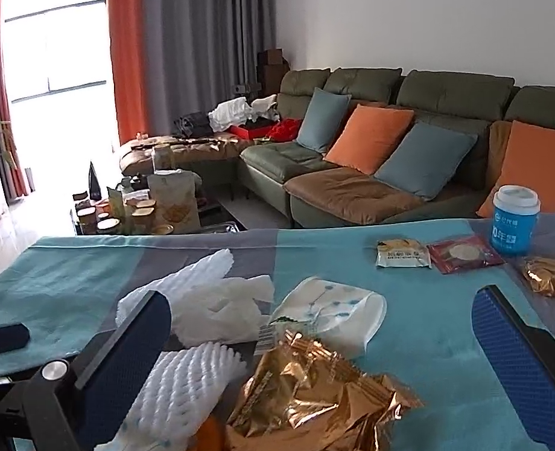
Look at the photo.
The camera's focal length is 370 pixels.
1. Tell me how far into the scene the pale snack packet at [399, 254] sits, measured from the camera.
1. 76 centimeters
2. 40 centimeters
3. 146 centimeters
2.
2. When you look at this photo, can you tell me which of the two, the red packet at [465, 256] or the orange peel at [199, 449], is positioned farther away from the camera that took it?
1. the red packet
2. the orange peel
1.
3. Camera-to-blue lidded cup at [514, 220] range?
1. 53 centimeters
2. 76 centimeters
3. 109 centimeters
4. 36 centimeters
4.
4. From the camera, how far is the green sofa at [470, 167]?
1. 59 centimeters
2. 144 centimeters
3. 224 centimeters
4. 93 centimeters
2.
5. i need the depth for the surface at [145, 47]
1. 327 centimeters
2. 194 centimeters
1.
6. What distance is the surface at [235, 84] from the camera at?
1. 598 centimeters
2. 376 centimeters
2.
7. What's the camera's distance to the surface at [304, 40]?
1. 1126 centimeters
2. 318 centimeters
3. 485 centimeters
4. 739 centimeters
2.
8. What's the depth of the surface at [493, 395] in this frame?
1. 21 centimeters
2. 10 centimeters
1.
